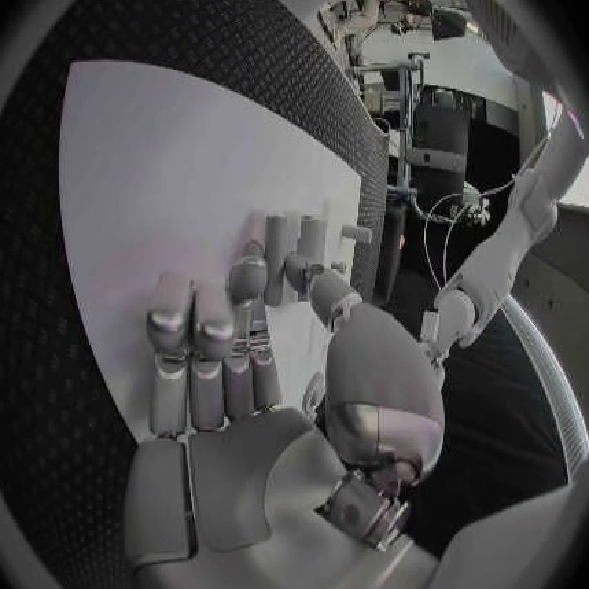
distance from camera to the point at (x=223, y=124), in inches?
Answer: The point at (x=223, y=124) has a depth from the camera of 3.6 inches.
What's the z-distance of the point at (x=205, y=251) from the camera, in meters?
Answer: The point at (x=205, y=251) is at a depth of 0.104 meters.
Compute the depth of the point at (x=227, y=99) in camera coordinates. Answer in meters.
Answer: Seen from the camera, the point at (x=227, y=99) lies at a depth of 0.088 meters.
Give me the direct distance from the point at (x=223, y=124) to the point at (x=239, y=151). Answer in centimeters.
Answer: Taking depth into account, the point at (x=223, y=124) and the point at (x=239, y=151) are 1.9 centimeters apart.
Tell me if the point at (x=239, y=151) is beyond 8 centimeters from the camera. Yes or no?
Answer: yes
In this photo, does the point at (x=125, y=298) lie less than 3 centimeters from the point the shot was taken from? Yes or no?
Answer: no
